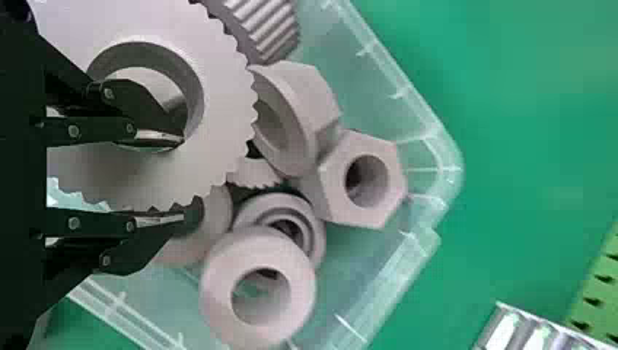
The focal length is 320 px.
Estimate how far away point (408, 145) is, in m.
0.316
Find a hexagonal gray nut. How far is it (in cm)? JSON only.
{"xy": [354, 187], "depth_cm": 35.5}
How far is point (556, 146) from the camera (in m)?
0.558
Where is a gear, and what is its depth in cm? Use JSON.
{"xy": [260, 22], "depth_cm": 26.4}
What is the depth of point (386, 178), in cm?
31.1
